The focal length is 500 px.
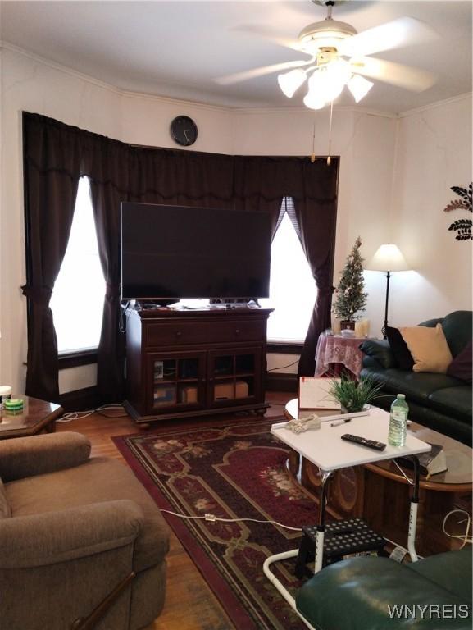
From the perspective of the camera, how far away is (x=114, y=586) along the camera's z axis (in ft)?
5.51

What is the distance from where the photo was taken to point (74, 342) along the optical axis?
4324 mm

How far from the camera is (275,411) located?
4480 mm

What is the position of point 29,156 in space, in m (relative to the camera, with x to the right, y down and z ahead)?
(-1.53, -1.17, 3.69)

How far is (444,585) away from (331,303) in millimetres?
3646

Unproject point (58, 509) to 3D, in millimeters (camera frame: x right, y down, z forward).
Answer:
(-664, 726, 1862)

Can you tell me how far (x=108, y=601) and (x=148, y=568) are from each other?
0.18 metres

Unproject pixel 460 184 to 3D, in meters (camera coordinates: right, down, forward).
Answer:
(1.97, -1.15, 4.39)

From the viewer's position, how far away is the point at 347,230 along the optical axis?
4.88m

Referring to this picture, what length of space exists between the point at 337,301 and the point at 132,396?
2.06 metres

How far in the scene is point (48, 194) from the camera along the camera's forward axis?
3.83 meters

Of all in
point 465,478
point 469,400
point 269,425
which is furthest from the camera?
point 269,425

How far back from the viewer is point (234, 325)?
4203mm

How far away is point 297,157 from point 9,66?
8.49 ft

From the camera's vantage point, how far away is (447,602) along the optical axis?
1218mm

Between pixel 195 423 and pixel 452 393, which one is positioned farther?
pixel 195 423

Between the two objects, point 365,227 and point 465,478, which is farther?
point 365,227

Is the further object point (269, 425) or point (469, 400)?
point (269, 425)

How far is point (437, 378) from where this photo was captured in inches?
147

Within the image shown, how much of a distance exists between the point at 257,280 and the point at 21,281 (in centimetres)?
196

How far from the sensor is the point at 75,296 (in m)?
4.29

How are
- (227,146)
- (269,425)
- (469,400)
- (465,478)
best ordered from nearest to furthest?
(465,478), (469,400), (269,425), (227,146)

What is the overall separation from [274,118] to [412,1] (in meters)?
2.26
